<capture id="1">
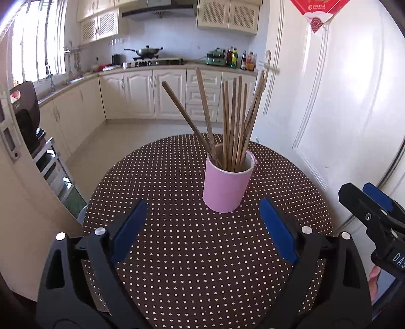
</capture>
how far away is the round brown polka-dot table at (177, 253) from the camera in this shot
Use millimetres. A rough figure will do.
213mm
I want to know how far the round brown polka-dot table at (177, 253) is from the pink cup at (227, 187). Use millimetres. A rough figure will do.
136mm
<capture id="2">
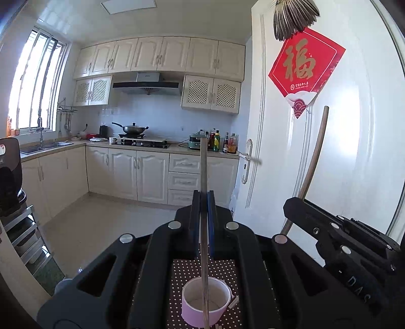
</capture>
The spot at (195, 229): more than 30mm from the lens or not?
yep
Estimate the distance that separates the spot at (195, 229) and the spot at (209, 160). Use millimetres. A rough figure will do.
1695mm
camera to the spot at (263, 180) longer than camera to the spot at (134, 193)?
nope
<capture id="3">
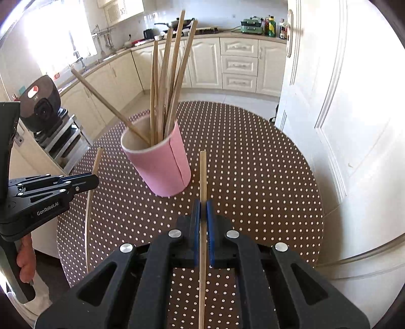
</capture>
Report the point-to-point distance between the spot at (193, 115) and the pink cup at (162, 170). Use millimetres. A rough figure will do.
224mm
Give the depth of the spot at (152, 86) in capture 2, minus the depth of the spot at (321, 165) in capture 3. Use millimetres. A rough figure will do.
1354mm
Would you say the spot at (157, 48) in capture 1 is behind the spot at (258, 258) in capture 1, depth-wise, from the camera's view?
yep
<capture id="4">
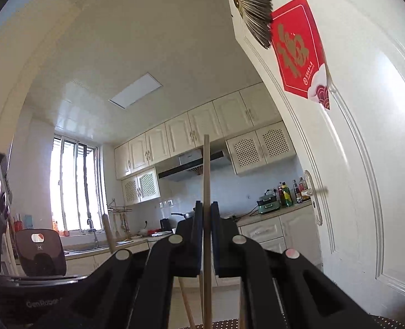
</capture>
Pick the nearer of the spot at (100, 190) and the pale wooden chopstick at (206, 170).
the pale wooden chopstick at (206, 170)
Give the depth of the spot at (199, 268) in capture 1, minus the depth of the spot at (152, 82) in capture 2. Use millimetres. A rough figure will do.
-1463mm
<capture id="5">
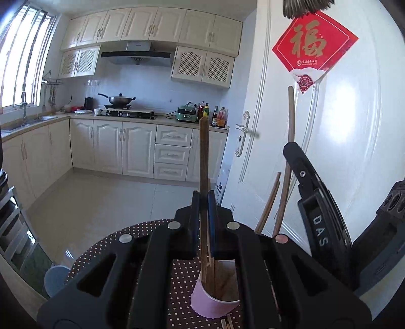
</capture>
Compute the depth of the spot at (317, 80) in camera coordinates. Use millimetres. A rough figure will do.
367mm
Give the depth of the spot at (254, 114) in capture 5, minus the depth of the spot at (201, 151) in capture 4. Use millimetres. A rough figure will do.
-1413mm
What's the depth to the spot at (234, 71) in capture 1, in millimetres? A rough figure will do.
1558mm
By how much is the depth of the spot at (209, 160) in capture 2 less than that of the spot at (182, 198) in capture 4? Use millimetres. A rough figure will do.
675mm
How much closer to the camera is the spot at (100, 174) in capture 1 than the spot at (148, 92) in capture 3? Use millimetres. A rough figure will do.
816mm
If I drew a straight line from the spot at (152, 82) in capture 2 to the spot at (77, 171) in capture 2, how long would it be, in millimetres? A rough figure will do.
1431mm
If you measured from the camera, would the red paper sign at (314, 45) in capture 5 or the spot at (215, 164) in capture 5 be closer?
the red paper sign at (314, 45) in capture 5
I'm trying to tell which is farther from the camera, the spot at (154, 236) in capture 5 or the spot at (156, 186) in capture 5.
the spot at (156, 186) in capture 5
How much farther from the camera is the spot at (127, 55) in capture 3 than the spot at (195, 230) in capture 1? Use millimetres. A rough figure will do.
1253mm
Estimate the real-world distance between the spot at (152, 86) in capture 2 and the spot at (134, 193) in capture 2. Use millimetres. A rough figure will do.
1334mm
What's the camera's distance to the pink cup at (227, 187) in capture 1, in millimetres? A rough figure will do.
241mm
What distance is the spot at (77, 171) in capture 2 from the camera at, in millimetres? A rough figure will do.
1451mm
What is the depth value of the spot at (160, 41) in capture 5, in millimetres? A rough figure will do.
1423mm
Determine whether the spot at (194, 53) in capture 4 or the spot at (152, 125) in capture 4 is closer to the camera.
the spot at (194, 53) in capture 4
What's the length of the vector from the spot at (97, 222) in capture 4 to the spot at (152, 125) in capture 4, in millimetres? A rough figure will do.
1623mm
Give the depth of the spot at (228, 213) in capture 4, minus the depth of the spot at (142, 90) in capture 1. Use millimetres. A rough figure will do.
478mm
